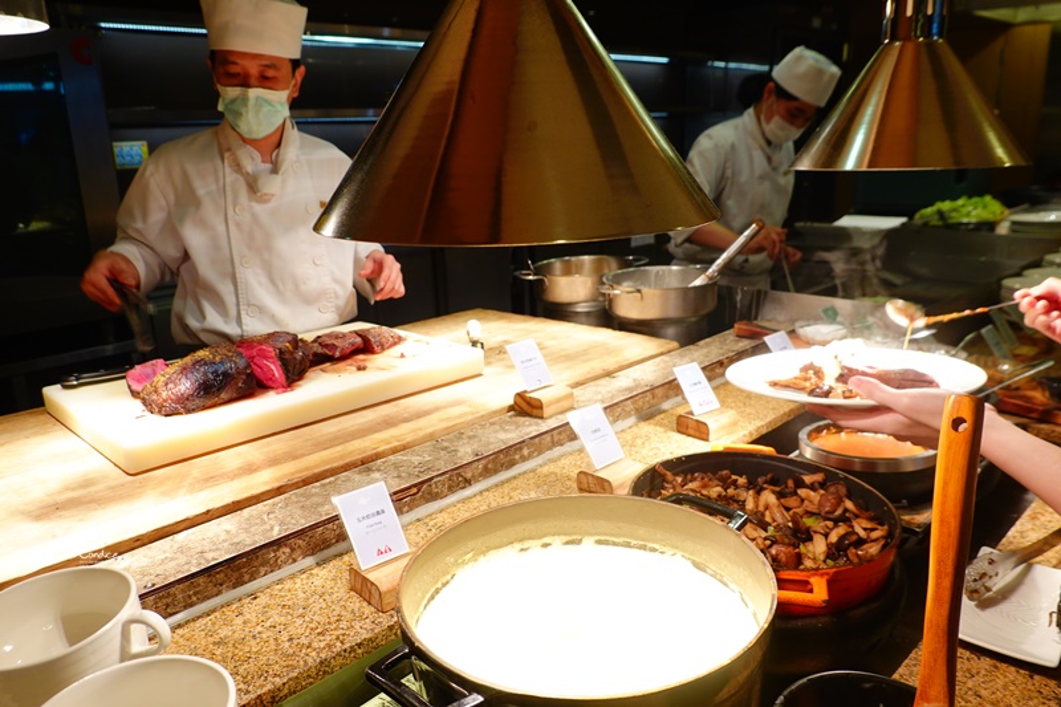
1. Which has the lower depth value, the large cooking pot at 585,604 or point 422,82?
point 422,82
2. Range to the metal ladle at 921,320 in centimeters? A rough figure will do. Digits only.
125
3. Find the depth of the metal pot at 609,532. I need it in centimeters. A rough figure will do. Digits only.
73
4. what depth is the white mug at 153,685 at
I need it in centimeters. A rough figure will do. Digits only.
59
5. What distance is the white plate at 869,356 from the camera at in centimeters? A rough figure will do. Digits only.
120
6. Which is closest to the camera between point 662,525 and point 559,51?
point 559,51
